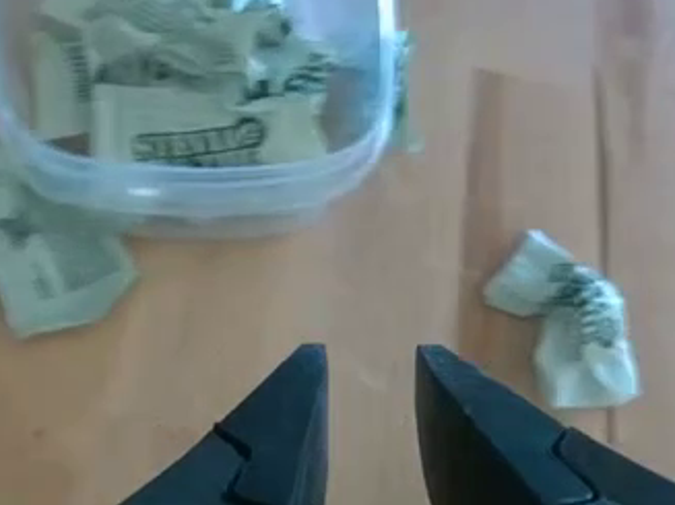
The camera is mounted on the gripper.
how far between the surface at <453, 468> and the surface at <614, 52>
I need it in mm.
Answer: I'd say 204 mm.
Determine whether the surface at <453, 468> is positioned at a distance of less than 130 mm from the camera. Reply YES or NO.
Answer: YES
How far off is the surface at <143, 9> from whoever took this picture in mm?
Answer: The surface at <143, 9> sits about 165 mm away.
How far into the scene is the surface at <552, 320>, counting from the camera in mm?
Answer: Depth: 188 mm.
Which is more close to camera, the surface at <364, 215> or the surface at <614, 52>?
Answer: the surface at <364, 215>
